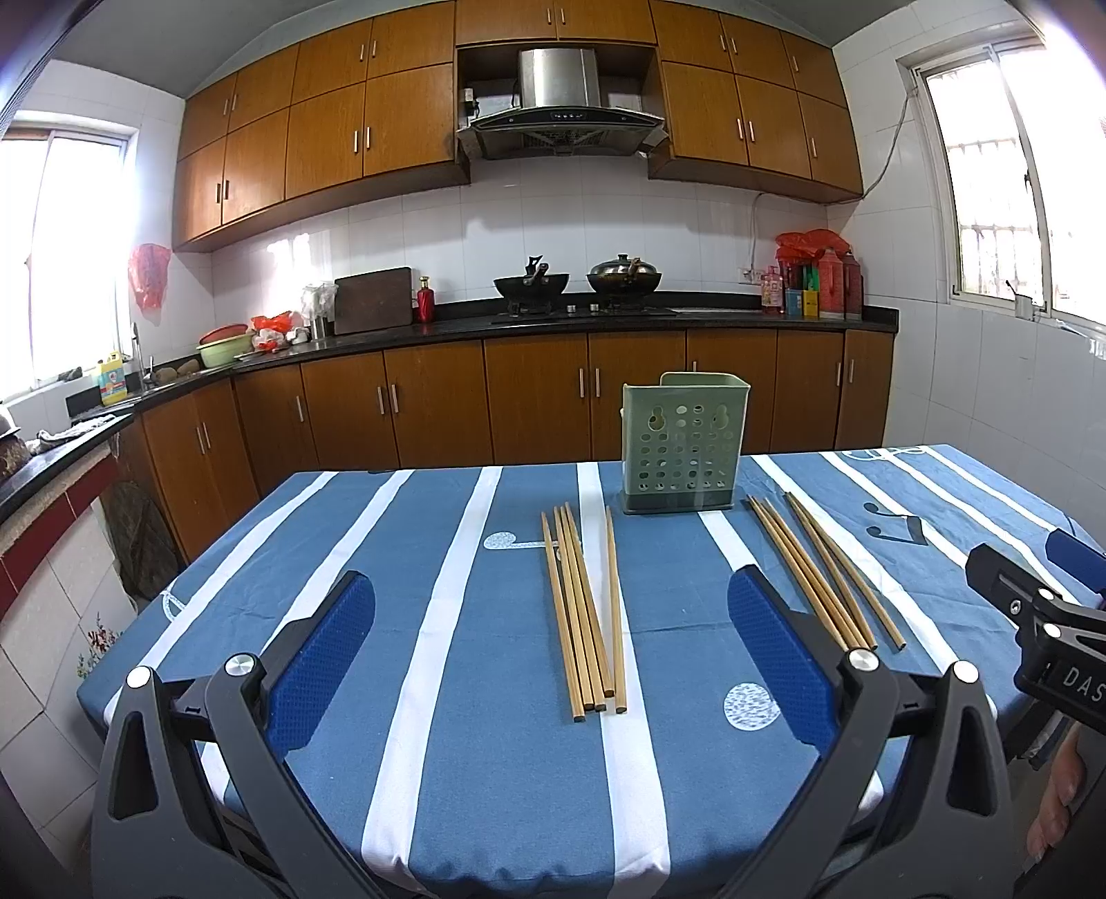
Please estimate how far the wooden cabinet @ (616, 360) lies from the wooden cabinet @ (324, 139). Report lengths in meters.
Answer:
I get 1.609m.
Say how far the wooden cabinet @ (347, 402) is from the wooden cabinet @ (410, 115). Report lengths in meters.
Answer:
Approximately 1.234m.
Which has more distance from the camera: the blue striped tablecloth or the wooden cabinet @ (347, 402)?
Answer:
The wooden cabinet is farther.
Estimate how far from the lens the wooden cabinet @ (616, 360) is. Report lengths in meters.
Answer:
1.514m.
